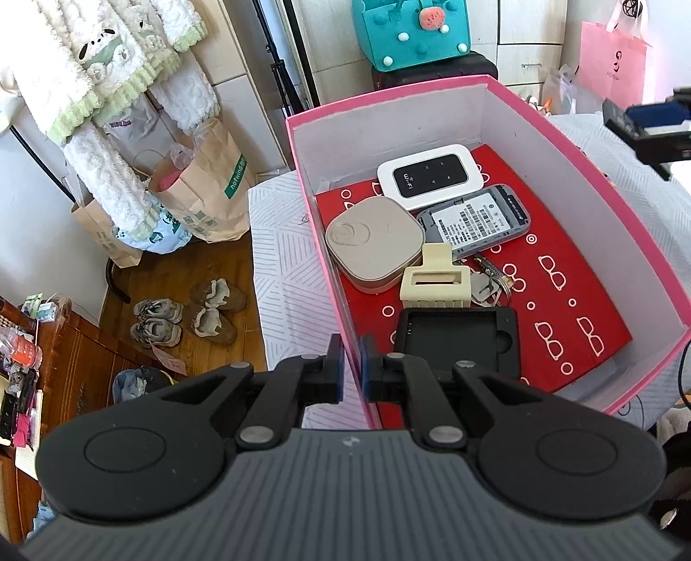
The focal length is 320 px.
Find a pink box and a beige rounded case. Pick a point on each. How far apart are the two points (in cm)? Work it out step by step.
Pink box: pixel (341, 141), depth ≈ 29.2 cm
Beige rounded case: pixel (375, 238), depth ≈ 26.6 cm
Gap in the image plane ≈ 10.1 cm
Depth gap = 29.2 - 26.6 = 2.6 cm
Total distance = √(gap in the image plane² + depth gap²) = √(10.1² + 2.6²) = 10.4 cm
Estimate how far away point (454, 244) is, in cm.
26.1
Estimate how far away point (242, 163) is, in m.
1.015
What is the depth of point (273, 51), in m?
0.978
